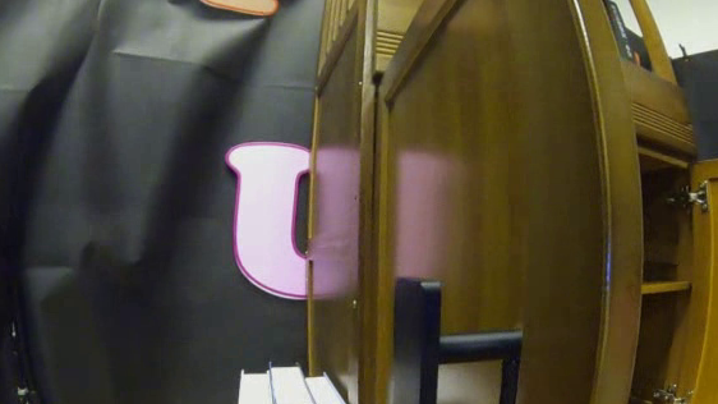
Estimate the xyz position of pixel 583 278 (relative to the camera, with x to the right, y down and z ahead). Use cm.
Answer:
(3.9, 1.4, 6.3)

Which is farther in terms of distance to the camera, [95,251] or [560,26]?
[95,251]

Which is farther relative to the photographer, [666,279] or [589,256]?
[666,279]

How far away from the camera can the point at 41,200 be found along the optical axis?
0.138m

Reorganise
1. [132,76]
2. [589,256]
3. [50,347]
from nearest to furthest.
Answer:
[589,256]
[50,347]
[132,76]

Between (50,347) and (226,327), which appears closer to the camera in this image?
(50,347)

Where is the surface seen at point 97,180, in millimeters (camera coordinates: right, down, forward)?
(-117, -15, 157)

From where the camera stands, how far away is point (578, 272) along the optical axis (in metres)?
0.064

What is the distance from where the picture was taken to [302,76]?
0.719ft

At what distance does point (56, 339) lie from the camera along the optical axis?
5.17 inches

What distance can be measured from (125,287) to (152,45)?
0.135m

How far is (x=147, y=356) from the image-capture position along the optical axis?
0.527 ft

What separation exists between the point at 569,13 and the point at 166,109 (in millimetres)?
175

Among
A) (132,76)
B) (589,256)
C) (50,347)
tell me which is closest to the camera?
(589,256)

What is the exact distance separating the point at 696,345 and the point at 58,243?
295 millimetres

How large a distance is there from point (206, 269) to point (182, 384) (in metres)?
0.066

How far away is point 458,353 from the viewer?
0.240ft

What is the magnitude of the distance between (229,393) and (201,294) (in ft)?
0.193

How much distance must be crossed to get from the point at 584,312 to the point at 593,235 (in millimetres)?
15

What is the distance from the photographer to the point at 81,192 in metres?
0.152

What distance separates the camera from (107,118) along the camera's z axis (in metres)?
0.163

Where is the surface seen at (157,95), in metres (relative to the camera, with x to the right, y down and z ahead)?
(-0.098, -0.062, 0.178)

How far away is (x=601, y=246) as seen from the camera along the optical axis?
0.199ft
